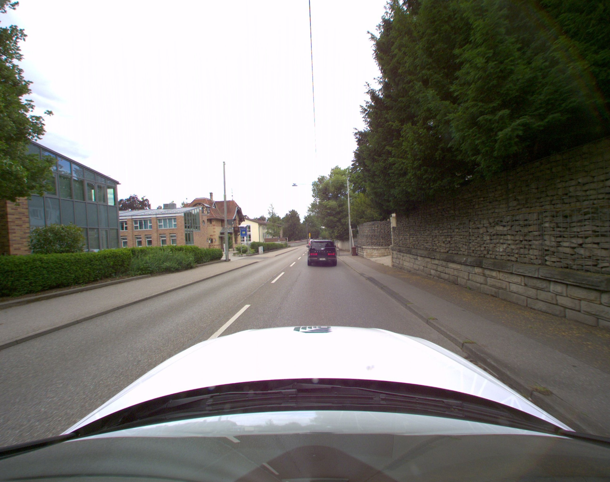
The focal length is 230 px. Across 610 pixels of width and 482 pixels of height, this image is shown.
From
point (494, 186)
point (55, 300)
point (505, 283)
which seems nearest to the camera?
point (505, 283)

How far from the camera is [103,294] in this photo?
7.63 meters

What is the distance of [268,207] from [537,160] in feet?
253

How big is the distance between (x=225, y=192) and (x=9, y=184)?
14.2 metres

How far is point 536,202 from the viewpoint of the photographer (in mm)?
4495

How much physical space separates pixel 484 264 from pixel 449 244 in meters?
1.87

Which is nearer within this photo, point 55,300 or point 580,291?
point 580,291

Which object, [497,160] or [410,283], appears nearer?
[497,160]

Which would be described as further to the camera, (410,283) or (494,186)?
(410,283)

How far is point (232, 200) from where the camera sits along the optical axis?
49.1 m

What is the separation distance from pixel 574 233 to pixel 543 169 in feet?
4.61

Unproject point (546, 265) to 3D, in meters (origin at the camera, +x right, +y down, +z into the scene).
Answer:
(4.33, 0.46, 4.18)

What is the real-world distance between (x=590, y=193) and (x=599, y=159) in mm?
502

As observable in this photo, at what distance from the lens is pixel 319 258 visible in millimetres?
13938

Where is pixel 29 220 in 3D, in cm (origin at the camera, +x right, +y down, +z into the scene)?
(-1367, -92, 1116)

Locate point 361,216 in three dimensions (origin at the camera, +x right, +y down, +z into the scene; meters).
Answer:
(5.13, -2.25, 22.34)

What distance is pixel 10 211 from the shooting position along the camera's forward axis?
1046 cm

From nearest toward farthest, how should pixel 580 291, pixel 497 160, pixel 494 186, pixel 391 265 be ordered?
pixel 580 291 → pixel 497 160 → pixel 494 186 → pixel 391 265

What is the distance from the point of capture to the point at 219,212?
156 feet

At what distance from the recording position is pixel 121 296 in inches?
288

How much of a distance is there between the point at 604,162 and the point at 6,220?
1966 cm

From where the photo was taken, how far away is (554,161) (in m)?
4.16

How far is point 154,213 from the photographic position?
1310 inches
